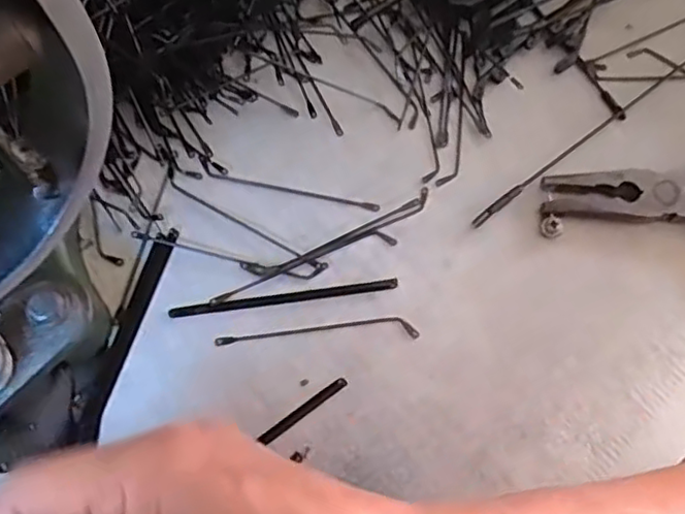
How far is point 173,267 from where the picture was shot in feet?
0.954

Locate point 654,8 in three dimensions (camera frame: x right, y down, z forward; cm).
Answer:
(16.4, -13.0, 34.6)

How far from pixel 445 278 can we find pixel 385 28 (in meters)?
0.132

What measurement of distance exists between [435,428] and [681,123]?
0.642 feet

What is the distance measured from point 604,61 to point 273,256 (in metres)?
0.194

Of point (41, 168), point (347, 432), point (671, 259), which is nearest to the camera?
point (41, 168)

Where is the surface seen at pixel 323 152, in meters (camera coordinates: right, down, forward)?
(-0.009, -0.050, 0.315)

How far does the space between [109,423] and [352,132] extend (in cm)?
17.0

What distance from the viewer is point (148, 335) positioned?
28.2 cm

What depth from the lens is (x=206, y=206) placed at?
0.989 feet

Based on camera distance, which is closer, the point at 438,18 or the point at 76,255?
the point at 76,255

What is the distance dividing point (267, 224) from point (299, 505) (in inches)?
6.13

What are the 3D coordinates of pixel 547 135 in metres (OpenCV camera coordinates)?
(0.100, -0.059, 0.322)

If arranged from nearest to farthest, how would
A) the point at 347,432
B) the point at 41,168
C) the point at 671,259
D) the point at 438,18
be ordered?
the point at 41,168
the point at 347,432
the point at 671,259
the point at 438,18

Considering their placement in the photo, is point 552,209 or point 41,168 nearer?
point 41,168

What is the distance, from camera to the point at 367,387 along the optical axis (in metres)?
0.279

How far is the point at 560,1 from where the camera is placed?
1.120 feet

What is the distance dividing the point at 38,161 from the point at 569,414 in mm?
226

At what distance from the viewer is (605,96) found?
1.075 feet

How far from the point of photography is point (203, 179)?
30.6cm

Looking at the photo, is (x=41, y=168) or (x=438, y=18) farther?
(x=438, y=18)

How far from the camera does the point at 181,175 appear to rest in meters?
0.306

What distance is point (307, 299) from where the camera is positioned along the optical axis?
29.0 centimetres
